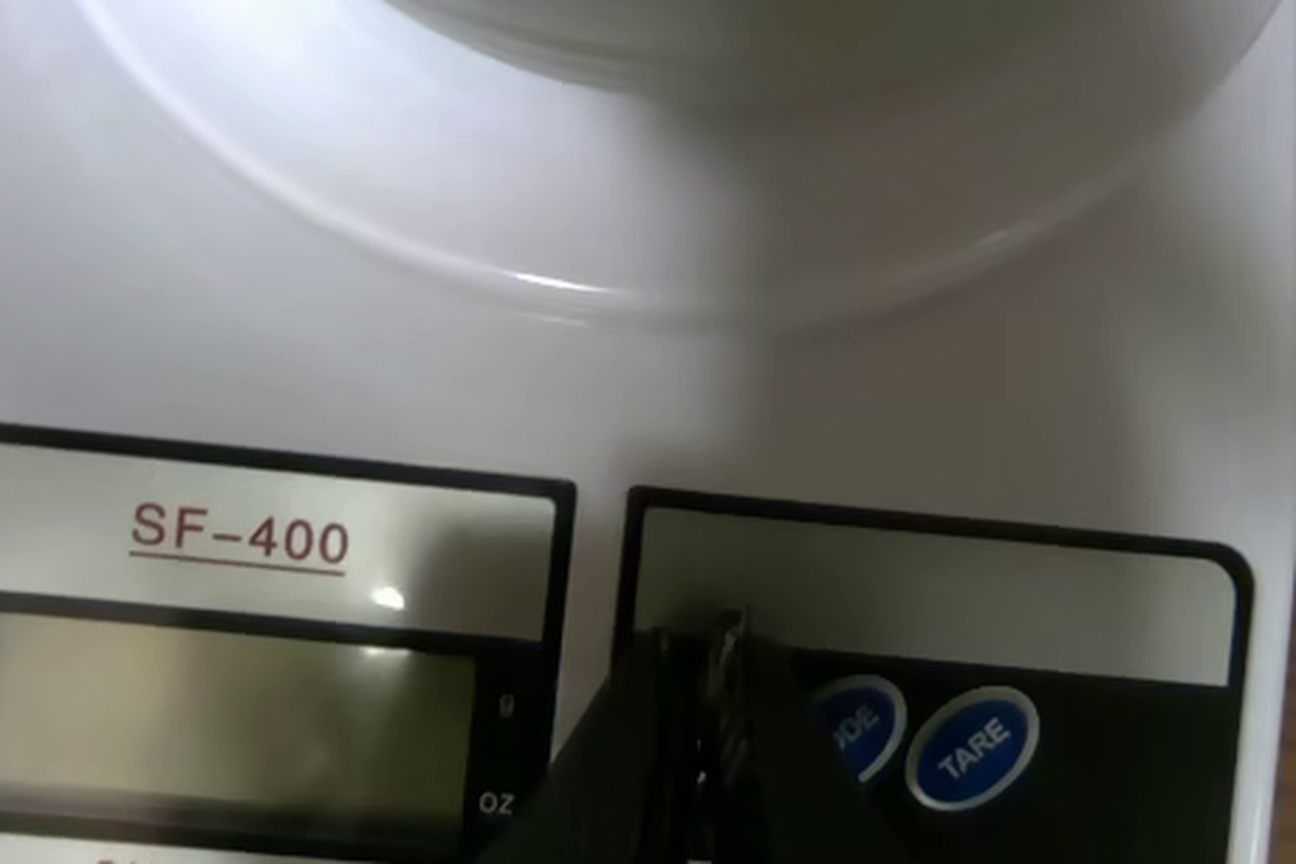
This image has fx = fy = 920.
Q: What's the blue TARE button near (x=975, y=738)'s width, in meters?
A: The blue TARE button near (x=975, y=738): about 0.011 meters.
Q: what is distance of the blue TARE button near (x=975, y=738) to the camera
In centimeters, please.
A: I'd estimate 9.7 centimeters.
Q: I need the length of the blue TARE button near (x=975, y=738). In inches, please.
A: Estimated 0.6 inches.
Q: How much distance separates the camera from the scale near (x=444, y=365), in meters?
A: Looks like 0.096 meters.
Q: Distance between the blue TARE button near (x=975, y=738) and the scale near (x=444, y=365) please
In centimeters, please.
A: They're about 6.9 centimeters apart.
